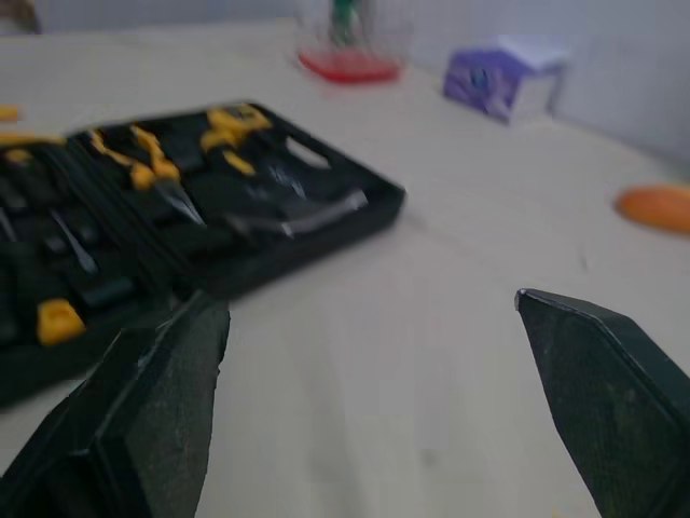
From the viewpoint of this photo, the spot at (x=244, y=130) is 38.9 cm away.
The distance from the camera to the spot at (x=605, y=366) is 6.9 cm.
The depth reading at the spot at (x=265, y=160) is 35.3 cm.
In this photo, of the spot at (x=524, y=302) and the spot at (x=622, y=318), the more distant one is the spot at (x=524, y=302).
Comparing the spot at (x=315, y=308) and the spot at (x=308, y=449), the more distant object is the spot at (x=315, y=308).
